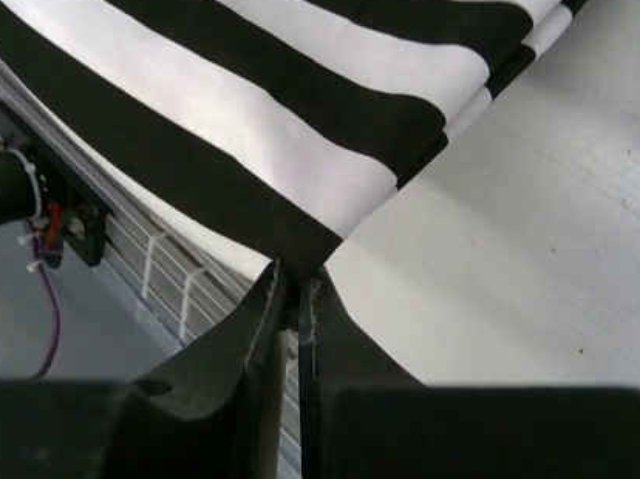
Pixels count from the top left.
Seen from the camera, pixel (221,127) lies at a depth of 16.8 centimetres.
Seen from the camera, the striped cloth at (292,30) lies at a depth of 17.8 centimetres.
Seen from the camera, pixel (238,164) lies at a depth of 16.3 centimetres.
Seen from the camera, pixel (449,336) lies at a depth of 29.3 centimetres.
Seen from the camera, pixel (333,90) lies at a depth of 16.8 centimetres.
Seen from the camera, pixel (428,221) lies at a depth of 28.1 centimetres.
